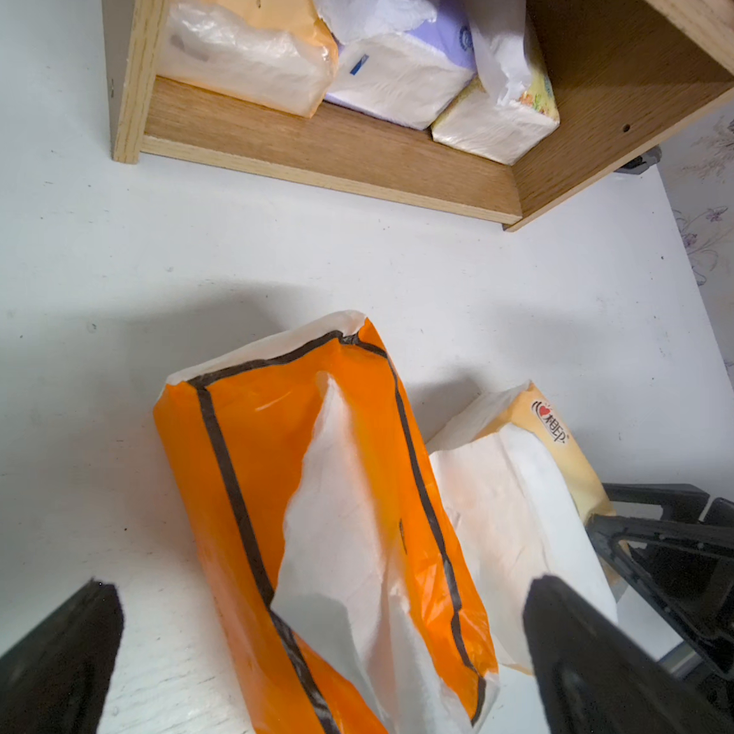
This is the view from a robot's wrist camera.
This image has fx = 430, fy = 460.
Tell me if the cream-yellow bottom pack at x=251, y=52 is further right than the fingers. Write 1 for yes and 0 for no. 0
Report the depth value at the cream-yellow bottom pack at x=251, y=52. I need it in centimeters. 21.0 cm from the camera.
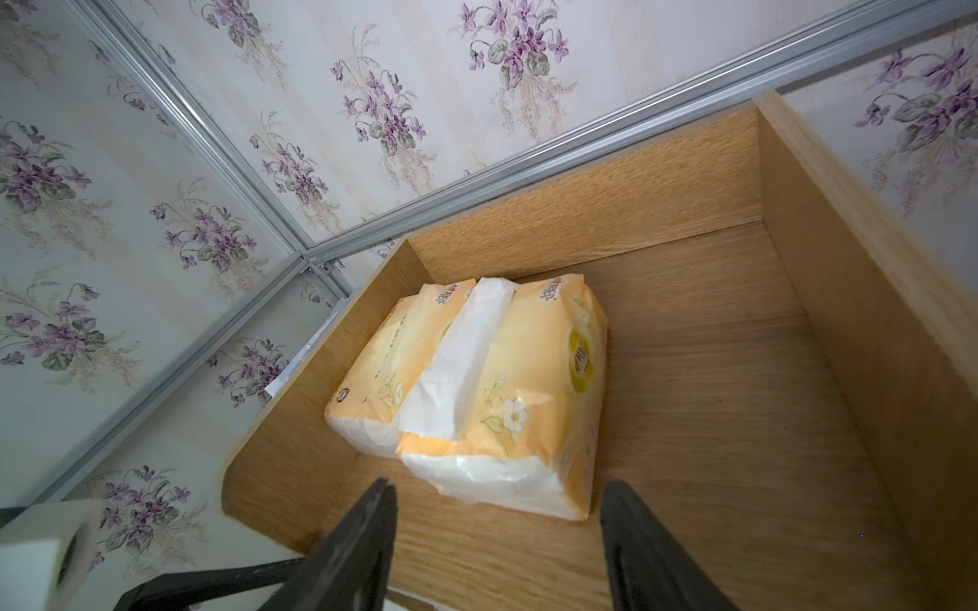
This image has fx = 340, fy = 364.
Tell me if the loose white sheet at x=464, y=360 is further right than the fingers. Write 1 for yes and 0 for no. 0
Report the depth value at the loose white sheet at x=464, y=360. I need it in centimeters. 19.3 cm from the camera.
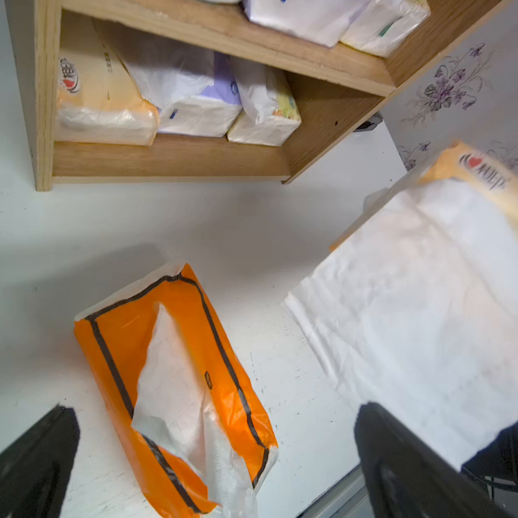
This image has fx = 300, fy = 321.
Tell me if the bottom-tier packs at x=176, y=100 is further right than the fingers. Write 1 for yes and 0 for no. 0
Report the depth value at the bottom-tier packs at x=176, y=100. I need it in centimeters. 27.8 cm from the camera.
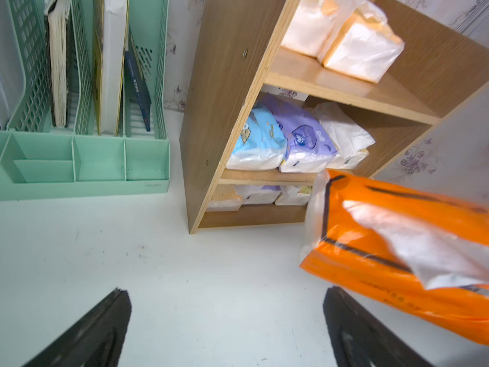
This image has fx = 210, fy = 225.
Tell me if the light blue pack at x=259, y=143 is further right than the fingers. Write 1 for yes and 0 for no. 1
Report the depth value at the mint green file organizer at x=65, y=178. I need it in centimeters. 37.7 cm from the camera.
